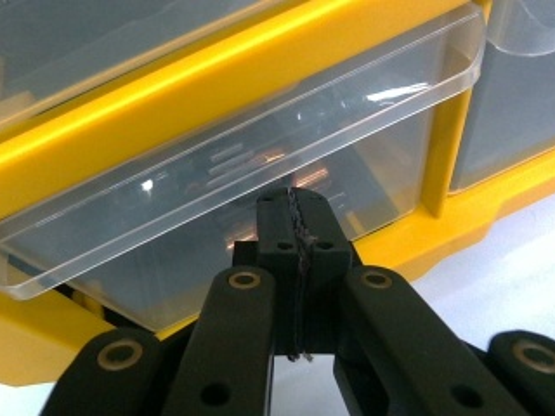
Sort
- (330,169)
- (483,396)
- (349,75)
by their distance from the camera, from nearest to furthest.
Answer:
(483,396)
(349,75)
(330,169)

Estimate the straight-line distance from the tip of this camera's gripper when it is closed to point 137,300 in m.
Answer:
0.053

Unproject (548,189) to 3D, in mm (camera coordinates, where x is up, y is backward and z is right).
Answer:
(7, -151, 104)

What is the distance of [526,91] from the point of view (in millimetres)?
111

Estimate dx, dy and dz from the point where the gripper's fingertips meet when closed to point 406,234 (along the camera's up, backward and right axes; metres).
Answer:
(-0.002, -0.027, 0.045)

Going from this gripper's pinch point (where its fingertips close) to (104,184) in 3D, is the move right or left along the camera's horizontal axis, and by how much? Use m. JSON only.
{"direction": "left", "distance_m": 0.037}

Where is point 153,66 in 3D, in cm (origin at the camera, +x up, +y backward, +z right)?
(2.4, -6.4, -2.1)

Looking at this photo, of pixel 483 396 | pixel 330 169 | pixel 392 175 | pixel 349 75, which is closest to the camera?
pixel 483 396

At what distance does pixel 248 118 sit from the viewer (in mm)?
75

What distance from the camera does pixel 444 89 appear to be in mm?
85

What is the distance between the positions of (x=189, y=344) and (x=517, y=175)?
140mm

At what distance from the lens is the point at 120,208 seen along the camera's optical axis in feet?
0.254

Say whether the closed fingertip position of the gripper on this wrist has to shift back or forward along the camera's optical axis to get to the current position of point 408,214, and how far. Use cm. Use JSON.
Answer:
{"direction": "forward", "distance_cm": 3.0}

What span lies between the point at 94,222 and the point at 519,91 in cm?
11.7

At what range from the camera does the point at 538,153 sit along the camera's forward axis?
14.6cm

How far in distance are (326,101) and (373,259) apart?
77mm

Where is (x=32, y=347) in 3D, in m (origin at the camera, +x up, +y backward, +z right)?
(-0.035, -0.089, -0.061)

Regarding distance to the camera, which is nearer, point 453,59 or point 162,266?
point 453,59

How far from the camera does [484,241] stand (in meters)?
0.158

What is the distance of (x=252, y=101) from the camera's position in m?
0.070

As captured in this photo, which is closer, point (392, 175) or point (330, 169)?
point (330, 169)

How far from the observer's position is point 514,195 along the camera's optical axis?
0.468ft

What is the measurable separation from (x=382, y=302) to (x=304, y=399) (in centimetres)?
9.0

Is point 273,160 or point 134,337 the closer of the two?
point 134,337

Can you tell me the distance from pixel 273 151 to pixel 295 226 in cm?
1.8

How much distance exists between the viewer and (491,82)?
10.0 cm

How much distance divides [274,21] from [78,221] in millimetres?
55
